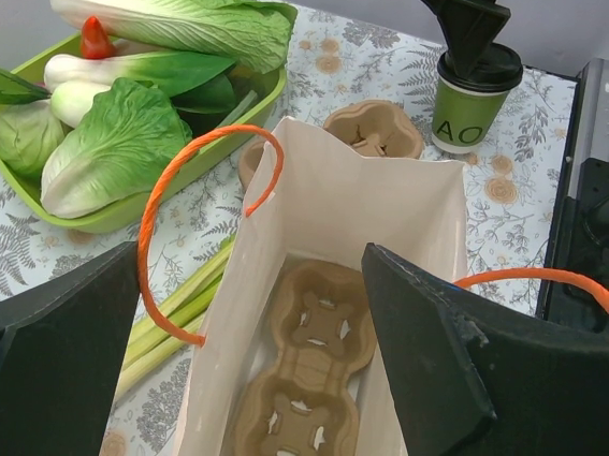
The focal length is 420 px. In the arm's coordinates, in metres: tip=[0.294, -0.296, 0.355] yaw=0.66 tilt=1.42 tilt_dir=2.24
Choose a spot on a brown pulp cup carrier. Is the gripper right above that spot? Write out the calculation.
Brown pulp cup carrier: pixel (298, 402)
Where the gripper would land: (267, 381)
Error right in the picture ≈ 0.030 m
Error up in the picture ≈ -0.017 m
Picture right, in the arm's axes = (cos(yaw), sin(yaw)) = (cos(0.66), sin(0.66)) = (0.790, 0.613)
Picture up, in the arm's axes = (-sin(yaw), cos(yaw)) = (-0.613, 0.790)
Move = error right × picture right + error up × picture up = 0.030 × (0.790, 0.613) + (-0.017) × (-0.613, 0.790) = (0.034, 0.005) m
New position = tip + move = (0.294, -0.296) + (0.034, 0.005) = (0.328, -0.291) m
Distance to move = √(0.034² + 0.005²) = 0.034 m
Lined up (within 0.02 m)? 0.034 ≥ 0.02, so no
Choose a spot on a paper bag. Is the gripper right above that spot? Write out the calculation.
Paper bag: pixel (378, 211)
Where the gripper would land: (267, 381)
Error right in the picture ≈ 0.083 m
Error up in the picture ≈ 0.089 m
Picture right, in the arm's axes = (cos(yaw), sin(yaw)) = (cos(0.66), sin(0.66)) = (0.790, 0.613)
Picture up, in the arm's axes = (-sin(yaw), cos(yaw)) = (-0.613, 0.790)
Move = error right × picture right + error up × picture up = 0.083 × (0.790, 0.613) + 0.089 × (-0.613, 0.790) = (0.011, 0.121) m
New position = tip + move = (0.294, -0.296) + (0.011, 0.121) = (0.305, -0.175) m
Distance to move = √(0.011² + 0.121²) = 0.121 m
Lined up (within 0.02 m)? 0.121 ≥ 0.02, so no
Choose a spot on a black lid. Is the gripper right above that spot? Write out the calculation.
Black lid: pixel (497, 72)
Where the gripper would land: (267, 381)
Error right in the picture ≈ 0.249 m
Error up in the picture ≈ 0.288 m
Picture right, in the arm's axes = (cos(yaw), sin(yaw)) = (cos(0.66), sin(0.66)) = (0.790, 0.613)
Picture up, in the arm's axes = (-sin(yaw), cos(yaw)) = (-0.613, 0.790)
Move = error right × picture right + error up × picture up = 0.249 × (0.790, 0.613) + 0.288 × (-0.613, 0.790) = (0.020, 0.380) m
New position = tip + move = (0.294, -0.296) + (0.020, 0.380) = (0.314, 0.084) m
Distance to move = √(0.020² + 0.380²) = 0.381 m
Lined up (within 0.02 m)? 0.381 ≥ 0.02, so no
